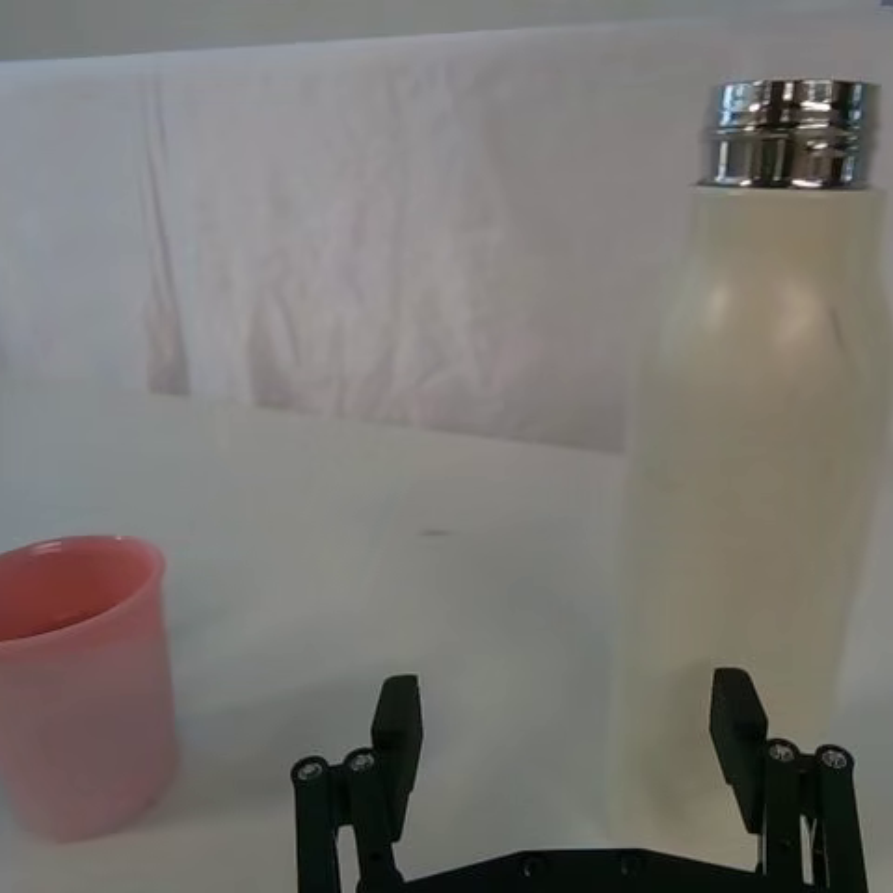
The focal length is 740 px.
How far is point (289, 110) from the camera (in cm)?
64.4
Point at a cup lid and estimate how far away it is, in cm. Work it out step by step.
Location: (791, 136)
Endpoints: (705, 131), (870, 135)
Span in pixels = √((870 − 705)² + (135 − 131)²) = 165 px
Physical span ≈ 3.7 cm
Distance from the camera = focal length × physical span / span in pixels = 740 × 3.7 / 165 = 16.6 cm
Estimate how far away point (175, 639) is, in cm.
34.4
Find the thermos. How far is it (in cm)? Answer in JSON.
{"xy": [765, 467], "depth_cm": 17.0}
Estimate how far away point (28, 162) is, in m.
0.76
